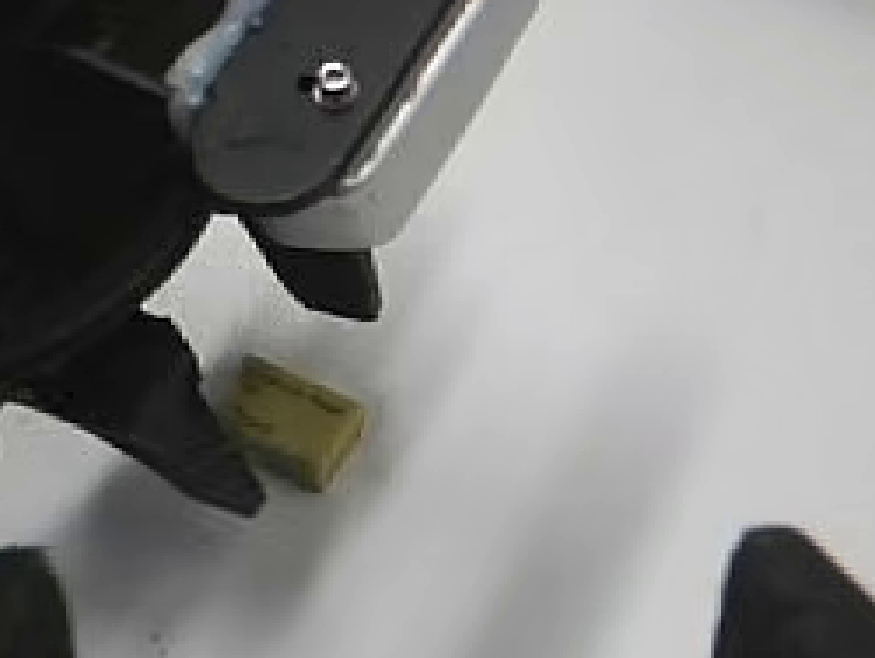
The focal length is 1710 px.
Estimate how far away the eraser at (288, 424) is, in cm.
39.1
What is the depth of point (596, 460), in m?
0.394
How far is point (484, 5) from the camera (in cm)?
26.6
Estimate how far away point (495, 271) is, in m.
0.430
